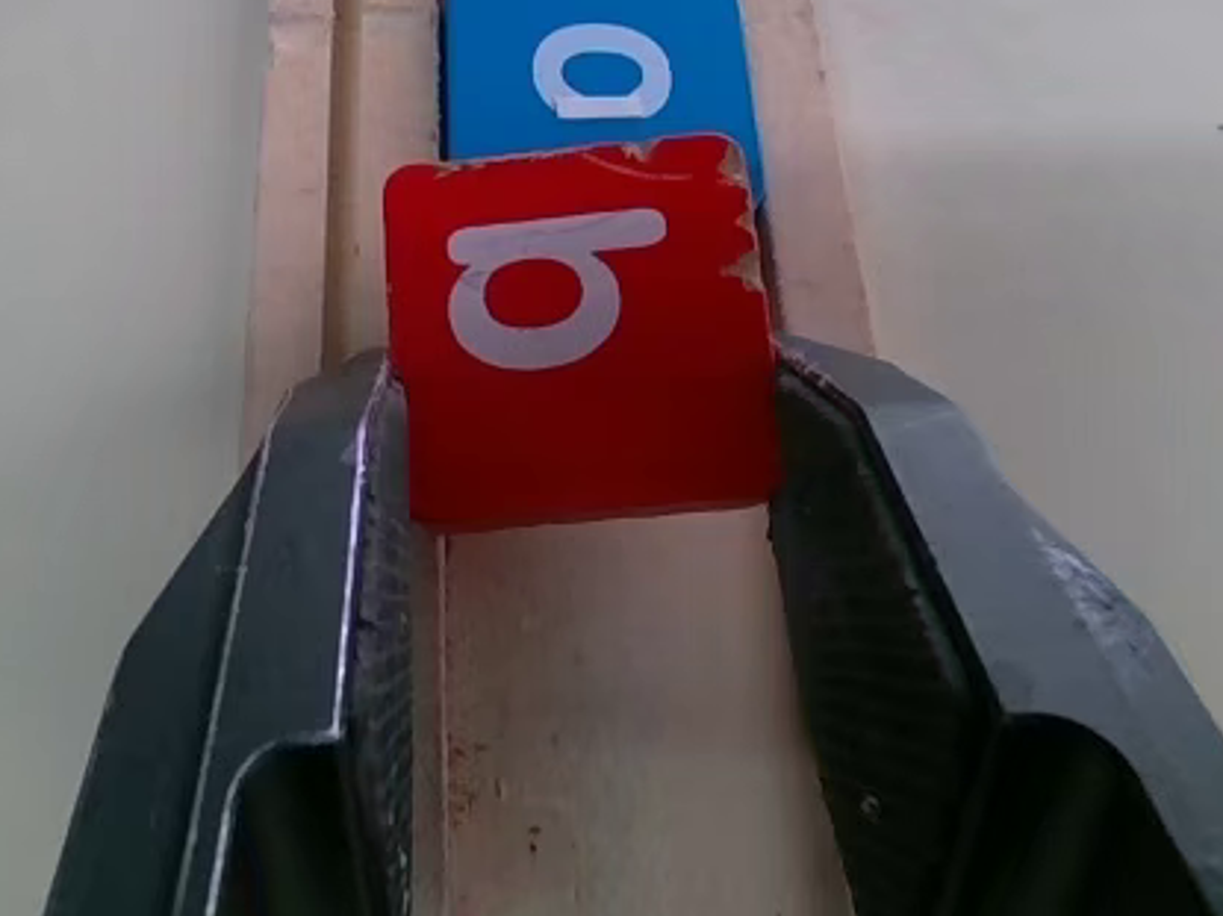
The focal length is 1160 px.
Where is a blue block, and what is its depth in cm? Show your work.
Position in the image: (576, 54)
Edges: (447, 74), (748, 80)
Size in the image = sqrt((748 - 447)**2 + (80 - 74)**2) = 301 px
True size ~ 3.1 cm
Distance = focal length * true size / size in the image = 1160 * 3.1 / 301 = 11.9 cm
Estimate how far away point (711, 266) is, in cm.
9.4
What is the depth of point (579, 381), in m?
0.093
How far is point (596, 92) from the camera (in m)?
0.117
